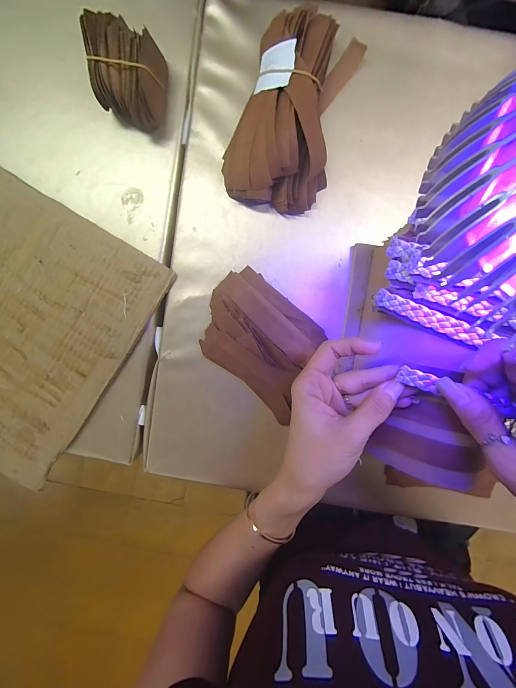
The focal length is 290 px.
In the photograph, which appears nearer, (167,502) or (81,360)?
(81,360)

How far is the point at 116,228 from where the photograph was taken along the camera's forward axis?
31.9cm

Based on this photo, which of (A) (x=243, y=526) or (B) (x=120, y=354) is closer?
(A) (x=243, y=526)

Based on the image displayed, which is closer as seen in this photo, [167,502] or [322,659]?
[322,659]

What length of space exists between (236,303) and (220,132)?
0.18 metres

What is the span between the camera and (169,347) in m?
0.33

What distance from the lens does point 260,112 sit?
268 mm

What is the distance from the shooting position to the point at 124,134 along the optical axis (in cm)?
31.2

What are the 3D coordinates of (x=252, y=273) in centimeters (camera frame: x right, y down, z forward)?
(-0.6, -7.5, 30.6)

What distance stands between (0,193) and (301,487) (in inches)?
16.34

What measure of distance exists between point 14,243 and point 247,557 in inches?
15.71

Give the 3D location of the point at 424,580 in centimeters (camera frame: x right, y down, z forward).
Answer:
(13.0, 18.3, 22.6)

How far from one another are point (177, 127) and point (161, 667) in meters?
0.49

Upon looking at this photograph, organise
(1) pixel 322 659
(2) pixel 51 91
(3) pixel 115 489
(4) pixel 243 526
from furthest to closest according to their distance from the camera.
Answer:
1. (3) pixel 115 489
2. (2) pixel 51 91
3. (4) pixel 243 526
4. (1) pixel 322 659

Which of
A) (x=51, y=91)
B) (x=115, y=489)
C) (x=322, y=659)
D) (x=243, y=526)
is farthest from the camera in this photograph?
(x=115, y=489)

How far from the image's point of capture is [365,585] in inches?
8.55

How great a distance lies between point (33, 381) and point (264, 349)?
26.8cm

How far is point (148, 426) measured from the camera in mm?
342

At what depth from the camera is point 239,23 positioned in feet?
0.95

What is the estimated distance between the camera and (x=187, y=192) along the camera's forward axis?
1.027ft

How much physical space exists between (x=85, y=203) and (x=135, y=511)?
112.6 centimetres

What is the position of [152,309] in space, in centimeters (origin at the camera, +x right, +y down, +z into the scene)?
(-11.9, -3.9, 32.8)

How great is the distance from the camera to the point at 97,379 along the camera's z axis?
13.12 inches
